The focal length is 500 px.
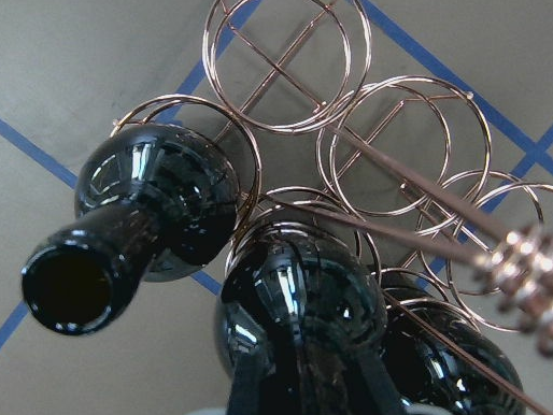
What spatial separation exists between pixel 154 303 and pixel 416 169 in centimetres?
23.6

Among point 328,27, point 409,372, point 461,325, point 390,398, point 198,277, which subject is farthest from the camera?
point 198,277

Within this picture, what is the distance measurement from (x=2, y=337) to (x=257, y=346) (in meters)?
0.33

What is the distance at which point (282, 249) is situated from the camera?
0.672ft

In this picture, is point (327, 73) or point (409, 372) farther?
point (327, 73)

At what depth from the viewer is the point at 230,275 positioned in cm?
21.0

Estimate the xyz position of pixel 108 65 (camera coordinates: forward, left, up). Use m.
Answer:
(0.373, 0.126, 0.107)

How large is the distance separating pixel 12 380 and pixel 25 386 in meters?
0.01

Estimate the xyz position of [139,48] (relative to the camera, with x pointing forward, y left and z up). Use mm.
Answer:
(371, 102, 118)

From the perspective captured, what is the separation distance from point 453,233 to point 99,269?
1.037ft

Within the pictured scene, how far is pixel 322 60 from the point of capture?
1.222 ft

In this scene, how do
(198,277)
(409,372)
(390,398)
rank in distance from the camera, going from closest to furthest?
(390,398) → (409,372) → (198,277)

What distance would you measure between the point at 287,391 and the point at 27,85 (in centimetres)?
33.8

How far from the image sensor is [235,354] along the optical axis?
0.636 feet

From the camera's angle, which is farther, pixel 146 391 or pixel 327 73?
pixel 146 391

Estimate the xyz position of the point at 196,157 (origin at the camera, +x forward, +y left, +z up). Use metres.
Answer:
(0.223, 0.036, 0.022)

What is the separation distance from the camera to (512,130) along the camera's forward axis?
384mm

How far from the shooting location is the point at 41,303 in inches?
5.57

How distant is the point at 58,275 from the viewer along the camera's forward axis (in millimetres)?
142

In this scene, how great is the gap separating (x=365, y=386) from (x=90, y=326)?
0.08m

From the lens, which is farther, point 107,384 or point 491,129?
point 107,384

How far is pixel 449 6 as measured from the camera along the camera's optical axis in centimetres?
36.6

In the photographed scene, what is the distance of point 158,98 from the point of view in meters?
0.38
